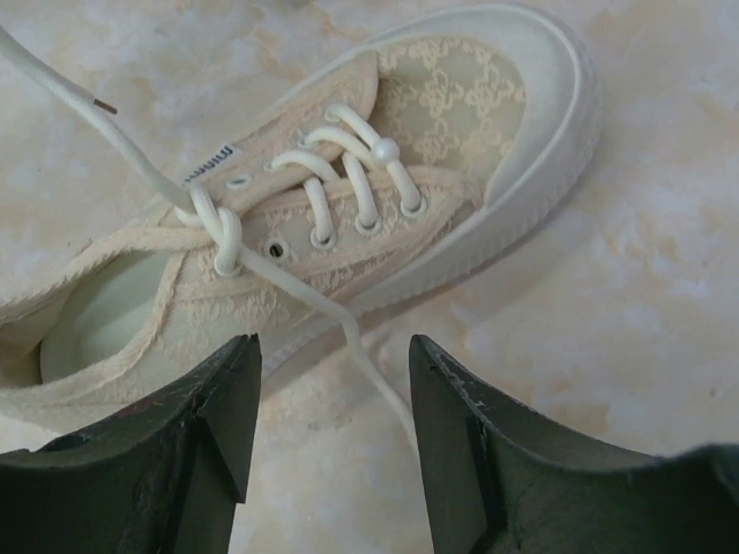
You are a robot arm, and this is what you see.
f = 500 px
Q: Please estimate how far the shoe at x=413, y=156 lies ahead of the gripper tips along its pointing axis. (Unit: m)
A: approximately 0.070 m
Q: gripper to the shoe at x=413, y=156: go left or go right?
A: right
